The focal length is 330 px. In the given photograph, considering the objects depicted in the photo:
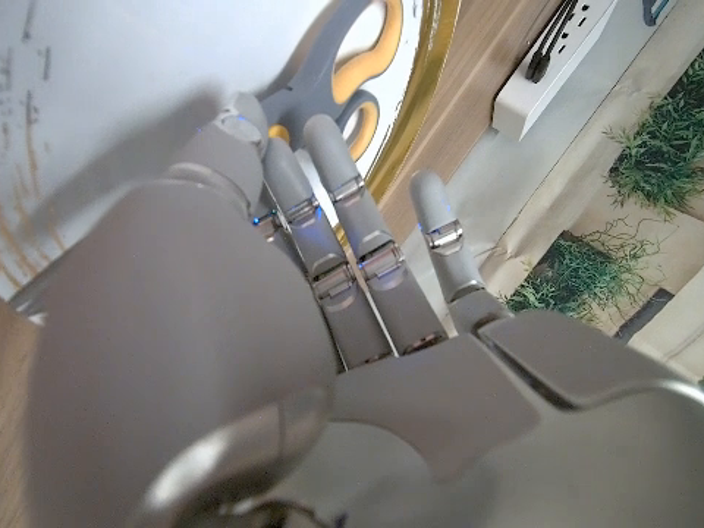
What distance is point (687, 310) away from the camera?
0.399 metres

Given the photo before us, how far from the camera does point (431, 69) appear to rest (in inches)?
8.95

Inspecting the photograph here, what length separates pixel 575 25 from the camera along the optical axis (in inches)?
15.08

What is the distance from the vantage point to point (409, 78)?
22.6 cm

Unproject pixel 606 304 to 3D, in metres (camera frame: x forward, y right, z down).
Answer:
(0.422, 0.307, 0.046)

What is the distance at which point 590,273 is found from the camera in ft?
1.393

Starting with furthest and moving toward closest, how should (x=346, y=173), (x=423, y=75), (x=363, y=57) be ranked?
(x=423, y=75)
(x=363, y=57)
(x=346, y=173)

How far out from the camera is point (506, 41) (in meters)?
0.338

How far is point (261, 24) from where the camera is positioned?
0.123 m

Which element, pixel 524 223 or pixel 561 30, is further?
pixel 524 223

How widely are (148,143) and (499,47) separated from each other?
0.339m

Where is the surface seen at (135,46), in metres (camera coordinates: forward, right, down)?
(0.095, -0.065, -0.060)

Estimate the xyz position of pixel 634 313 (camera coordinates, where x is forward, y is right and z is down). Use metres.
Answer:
(0.414, 0.333, 0.054)

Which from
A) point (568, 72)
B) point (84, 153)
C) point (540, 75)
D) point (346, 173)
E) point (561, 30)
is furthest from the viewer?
point (568, 72)

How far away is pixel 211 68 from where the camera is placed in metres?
0.117

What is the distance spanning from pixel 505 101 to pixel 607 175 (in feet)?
0.517

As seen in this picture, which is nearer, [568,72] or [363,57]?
[363,57]

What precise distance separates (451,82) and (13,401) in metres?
0.348

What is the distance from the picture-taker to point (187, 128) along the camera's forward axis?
12.3 cm

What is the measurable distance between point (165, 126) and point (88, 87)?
2.6 centimetres

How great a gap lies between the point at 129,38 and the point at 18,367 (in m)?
0.132

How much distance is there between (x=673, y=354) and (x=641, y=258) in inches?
4.26

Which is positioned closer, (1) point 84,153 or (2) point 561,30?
(1) point 84,153
